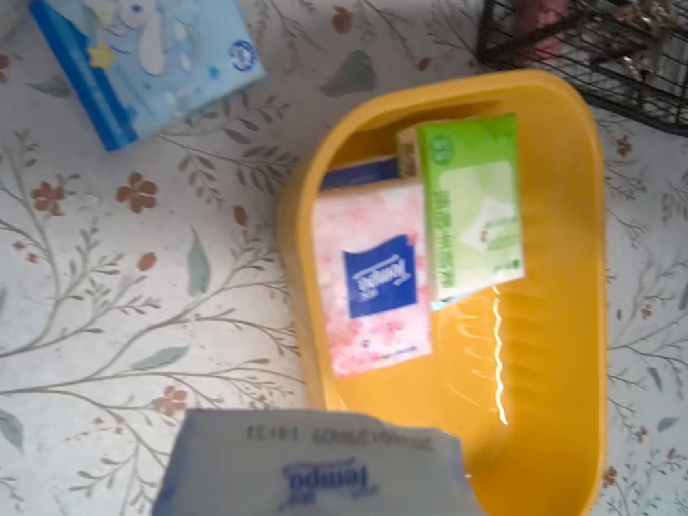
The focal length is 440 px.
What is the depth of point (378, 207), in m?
0.176
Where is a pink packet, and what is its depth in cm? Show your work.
Location: (367, 223)
Edges: (366, 187), (379, 367)
Span in pixels = √((379 − 366)² + (367 − 187)²) = 180 px
True span ≈ 7.2 cm
Distance = focal length × true span / span in pixels = 440 × 7.2 / 180 = 17.6 cm
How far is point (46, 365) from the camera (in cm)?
19.9
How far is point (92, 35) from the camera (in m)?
0.162
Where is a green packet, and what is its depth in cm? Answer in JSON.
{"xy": [464, 155], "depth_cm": 18.9}
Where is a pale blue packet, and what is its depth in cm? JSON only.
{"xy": [149, 37], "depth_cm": 16.7}
